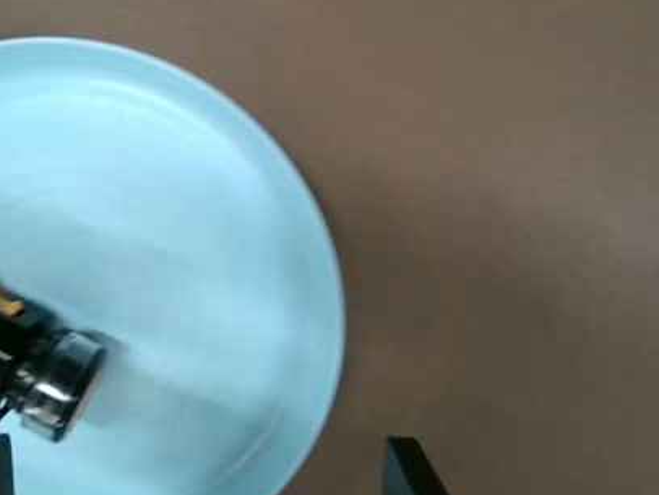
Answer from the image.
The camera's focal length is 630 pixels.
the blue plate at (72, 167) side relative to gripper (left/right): Left.
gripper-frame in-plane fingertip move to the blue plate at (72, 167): 45 millimeters left, then 80 millimeters up.
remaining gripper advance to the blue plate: 55 millimeters.
